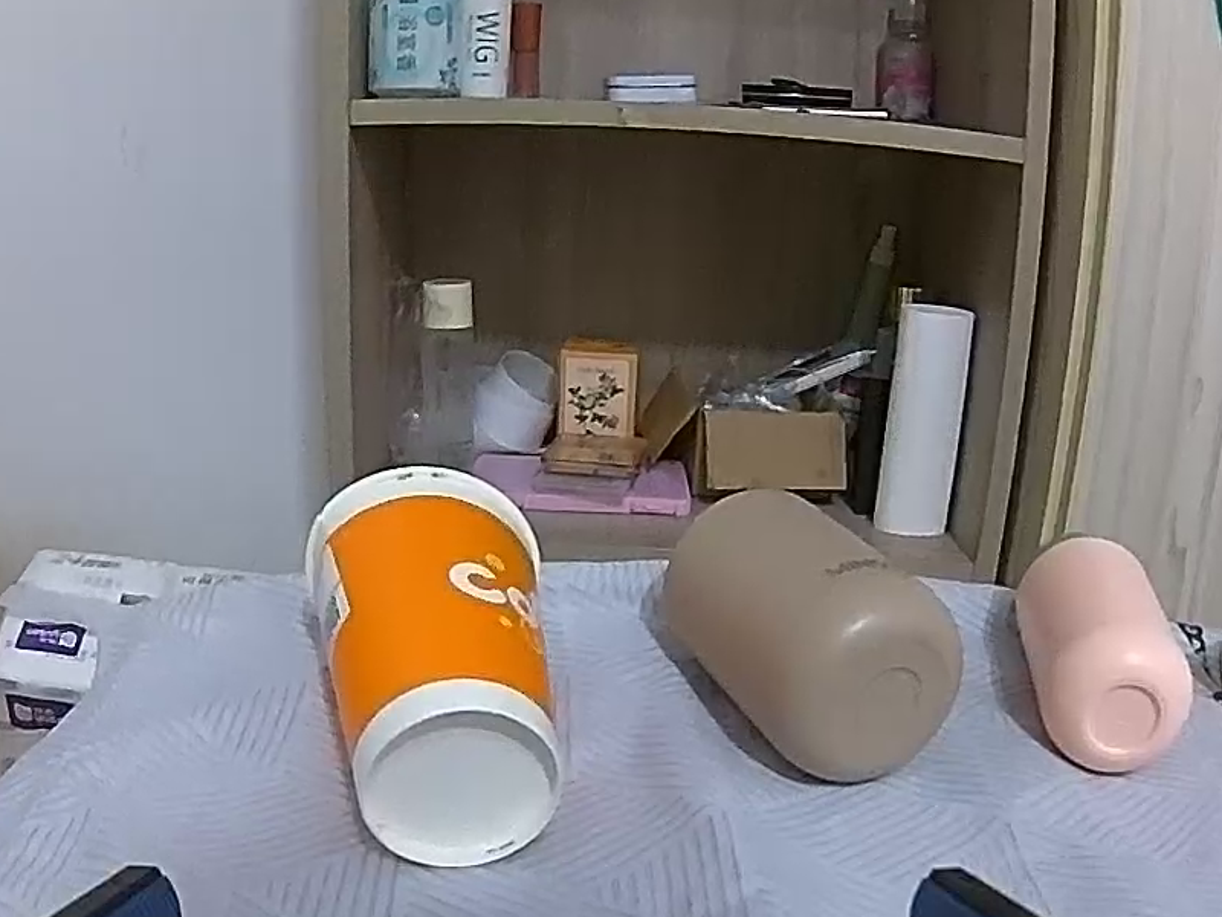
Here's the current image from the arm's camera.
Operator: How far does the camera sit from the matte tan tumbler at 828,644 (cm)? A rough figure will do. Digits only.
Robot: 34
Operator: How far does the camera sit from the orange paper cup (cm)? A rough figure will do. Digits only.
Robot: 36
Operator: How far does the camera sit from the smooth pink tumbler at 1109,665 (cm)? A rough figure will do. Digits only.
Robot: 36
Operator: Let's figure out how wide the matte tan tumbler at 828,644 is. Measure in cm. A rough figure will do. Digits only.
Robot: 7
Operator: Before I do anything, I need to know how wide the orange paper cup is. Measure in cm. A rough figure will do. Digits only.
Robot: 6
